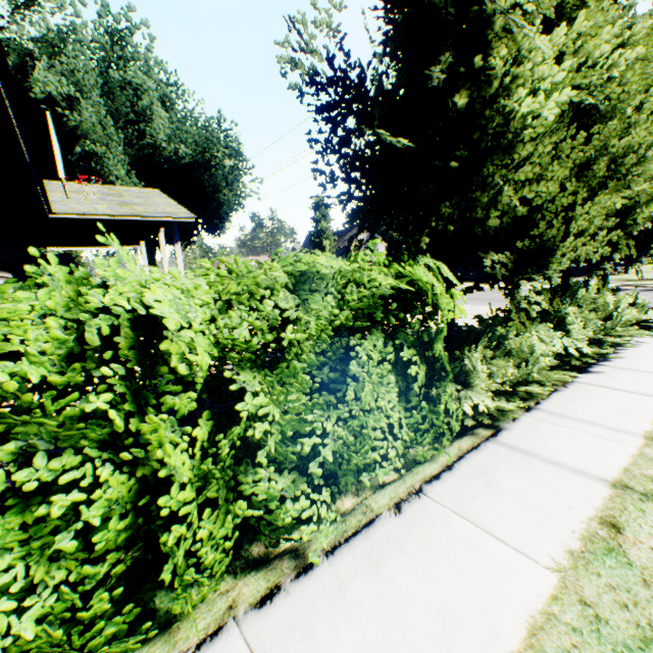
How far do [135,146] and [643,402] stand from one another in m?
32.0

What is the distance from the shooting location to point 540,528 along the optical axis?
8.38 ft

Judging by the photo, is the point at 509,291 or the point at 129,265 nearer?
the point at 129,265

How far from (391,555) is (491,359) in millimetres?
3363

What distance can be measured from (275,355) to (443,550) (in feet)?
7.58

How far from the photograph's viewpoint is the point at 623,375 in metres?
5.48

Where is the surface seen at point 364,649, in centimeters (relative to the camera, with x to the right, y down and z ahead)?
(21, 181, 183)

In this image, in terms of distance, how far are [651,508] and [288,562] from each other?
295cm

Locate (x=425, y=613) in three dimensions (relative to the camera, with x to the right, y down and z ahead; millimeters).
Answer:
(607, 1753, 1992)

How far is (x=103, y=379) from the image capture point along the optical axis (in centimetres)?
250

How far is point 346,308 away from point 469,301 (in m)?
16.4

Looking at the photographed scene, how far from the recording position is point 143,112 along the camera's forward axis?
23938 millimetres

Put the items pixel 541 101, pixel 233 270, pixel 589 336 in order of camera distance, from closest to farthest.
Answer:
pixel 233 270 < pixel 541 101 < pixel 589 336

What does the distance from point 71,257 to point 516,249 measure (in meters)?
43.1

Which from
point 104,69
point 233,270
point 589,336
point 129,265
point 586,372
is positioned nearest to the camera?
point 129,265

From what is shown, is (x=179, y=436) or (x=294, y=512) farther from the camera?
(x=294, y=512)

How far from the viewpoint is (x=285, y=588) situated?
7.28 ft

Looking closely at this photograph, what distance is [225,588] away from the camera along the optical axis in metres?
2.32

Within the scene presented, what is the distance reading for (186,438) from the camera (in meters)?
2.03

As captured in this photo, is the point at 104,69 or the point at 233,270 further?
the point at 104,69

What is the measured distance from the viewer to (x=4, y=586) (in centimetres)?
154

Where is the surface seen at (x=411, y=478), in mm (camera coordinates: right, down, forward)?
(848, 1508, 3250)

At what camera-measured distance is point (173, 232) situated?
12.5m
